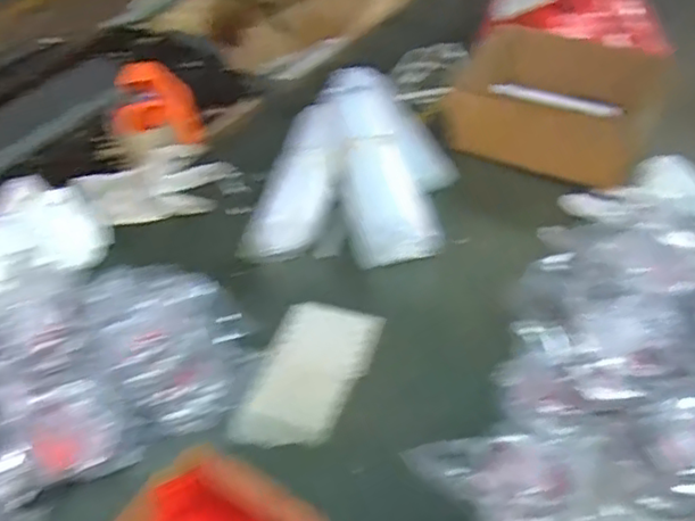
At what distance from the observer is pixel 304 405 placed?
655mm

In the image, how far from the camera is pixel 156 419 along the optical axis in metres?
0.635

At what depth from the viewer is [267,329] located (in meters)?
0.719

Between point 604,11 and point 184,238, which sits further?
point 604,11

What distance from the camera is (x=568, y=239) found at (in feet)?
2.323

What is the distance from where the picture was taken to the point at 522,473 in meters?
0.559

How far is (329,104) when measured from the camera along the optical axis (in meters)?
0.833

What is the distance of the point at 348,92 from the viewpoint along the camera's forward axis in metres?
0.860

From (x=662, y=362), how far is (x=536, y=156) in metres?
0.322

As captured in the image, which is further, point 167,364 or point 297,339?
point 297,339

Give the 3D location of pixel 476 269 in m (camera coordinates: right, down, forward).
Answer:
(0.124, 0.008, 0.707)

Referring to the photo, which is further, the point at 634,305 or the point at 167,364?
the point at 167,364

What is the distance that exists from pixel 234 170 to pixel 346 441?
38.5cm

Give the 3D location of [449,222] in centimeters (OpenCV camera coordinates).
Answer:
(10.4, -3.9, 74.2)

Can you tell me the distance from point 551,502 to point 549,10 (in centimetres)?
65.3

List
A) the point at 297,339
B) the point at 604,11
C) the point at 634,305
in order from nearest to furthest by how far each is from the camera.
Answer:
the point at 634,305 < the point at 297,339 < the point at 604,11

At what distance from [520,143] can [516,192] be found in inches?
2.60

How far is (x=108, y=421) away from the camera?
2.024 ft

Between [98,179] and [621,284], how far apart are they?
0.579m

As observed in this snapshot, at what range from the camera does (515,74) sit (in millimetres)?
904

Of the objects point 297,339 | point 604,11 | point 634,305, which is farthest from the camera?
point 604,11

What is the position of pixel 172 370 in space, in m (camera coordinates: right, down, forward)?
(-0.155, 0.097, 0.643)
